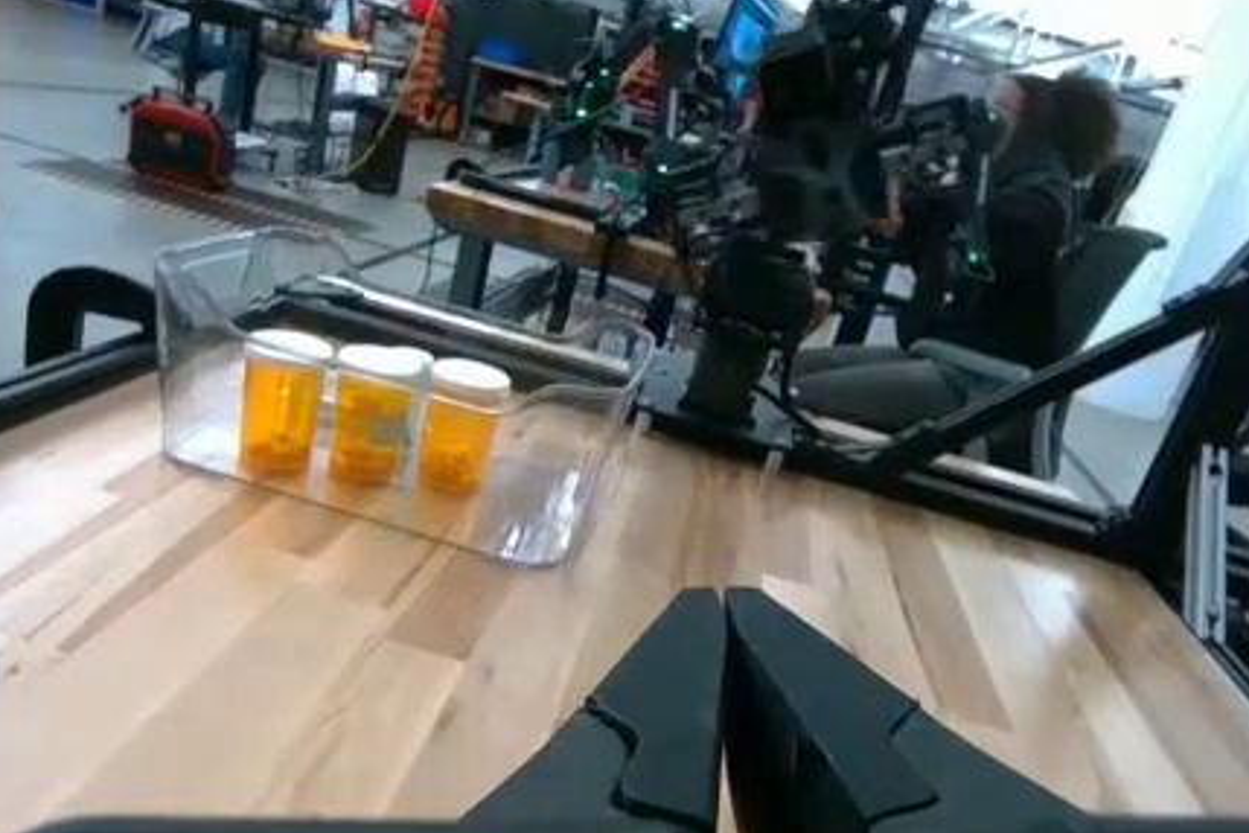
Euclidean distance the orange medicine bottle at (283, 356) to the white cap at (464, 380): 10 cm
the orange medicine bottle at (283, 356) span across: 4 cm
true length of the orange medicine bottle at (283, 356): 8 cm
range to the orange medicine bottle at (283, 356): 50 cm
